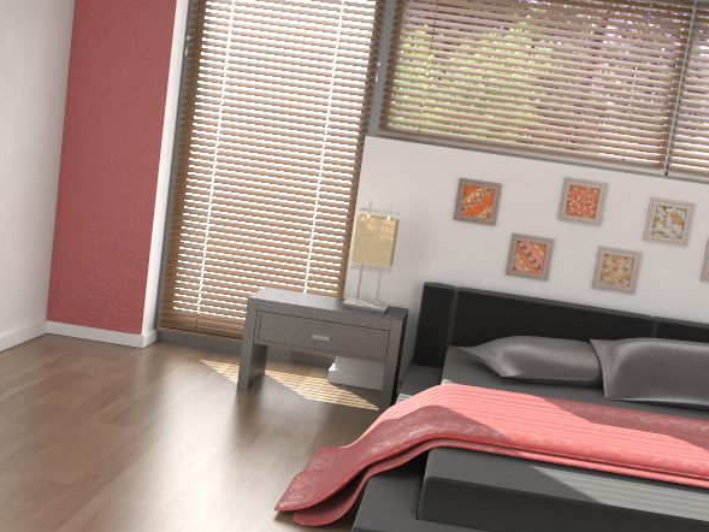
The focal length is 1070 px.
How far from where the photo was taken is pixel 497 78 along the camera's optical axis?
531 cm

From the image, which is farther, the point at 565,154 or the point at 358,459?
the point at 565,154

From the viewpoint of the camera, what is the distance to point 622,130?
521 centimetres

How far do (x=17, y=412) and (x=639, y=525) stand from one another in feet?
7.73

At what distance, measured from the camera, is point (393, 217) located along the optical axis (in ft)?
16.7

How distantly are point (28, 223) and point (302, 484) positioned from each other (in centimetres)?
229

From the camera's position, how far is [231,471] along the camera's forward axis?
144 inches

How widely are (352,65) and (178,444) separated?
2.27 metres

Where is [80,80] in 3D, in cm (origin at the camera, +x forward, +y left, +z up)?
(531, 134, 91)

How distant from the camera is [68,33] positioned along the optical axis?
525 cm

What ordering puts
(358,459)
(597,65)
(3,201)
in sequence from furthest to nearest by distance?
(597,65) > (3,201) > (358,459)

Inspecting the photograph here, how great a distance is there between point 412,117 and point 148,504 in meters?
2.70

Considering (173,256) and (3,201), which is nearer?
(3,201)

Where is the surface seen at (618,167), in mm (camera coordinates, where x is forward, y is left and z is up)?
(5210, -1285, 477)

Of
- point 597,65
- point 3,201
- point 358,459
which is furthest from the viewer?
point 597,65

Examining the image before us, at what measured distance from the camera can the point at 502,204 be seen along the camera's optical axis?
5034 mm

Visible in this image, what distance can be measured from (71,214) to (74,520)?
8.63 ft

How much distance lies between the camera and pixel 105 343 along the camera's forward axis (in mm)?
5382

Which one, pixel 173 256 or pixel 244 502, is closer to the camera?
pixel 244 502

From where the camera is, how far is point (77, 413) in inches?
161

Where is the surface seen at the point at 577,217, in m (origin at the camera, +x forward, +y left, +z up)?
(4.99, -1.04, 0.23)

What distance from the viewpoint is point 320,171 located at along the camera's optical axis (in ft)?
17.9

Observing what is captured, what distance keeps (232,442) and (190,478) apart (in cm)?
48
